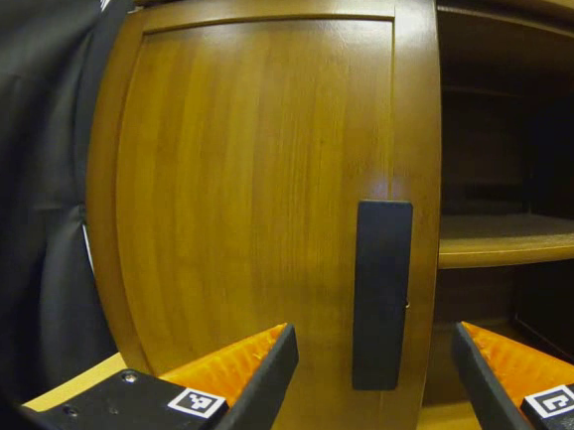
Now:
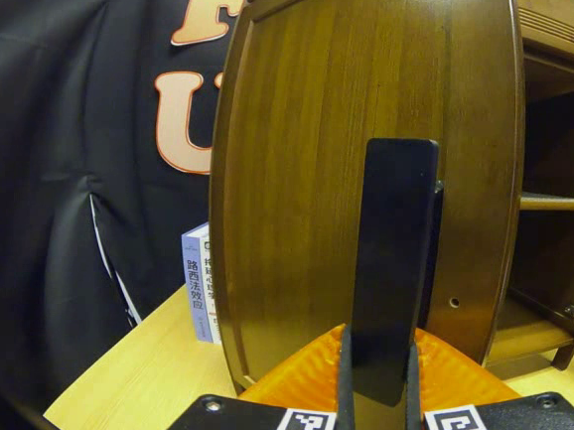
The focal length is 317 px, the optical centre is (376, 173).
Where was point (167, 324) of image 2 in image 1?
hidden
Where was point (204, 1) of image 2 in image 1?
hidden
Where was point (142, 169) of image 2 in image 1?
hidden
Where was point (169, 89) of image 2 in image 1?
hidden
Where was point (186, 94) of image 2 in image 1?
hidden
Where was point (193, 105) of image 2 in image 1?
hidden
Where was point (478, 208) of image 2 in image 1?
moved
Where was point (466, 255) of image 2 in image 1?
moved
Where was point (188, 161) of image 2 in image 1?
hidden
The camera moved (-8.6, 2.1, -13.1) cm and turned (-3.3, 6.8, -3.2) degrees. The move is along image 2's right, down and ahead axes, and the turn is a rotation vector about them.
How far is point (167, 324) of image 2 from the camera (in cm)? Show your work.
Match in image 1: hidden, so can't triangulate
Depth: about 49.7 cm
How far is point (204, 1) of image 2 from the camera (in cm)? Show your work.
Match in image 1: hidden, so can't triangulate
Depth: about 70.7 cm
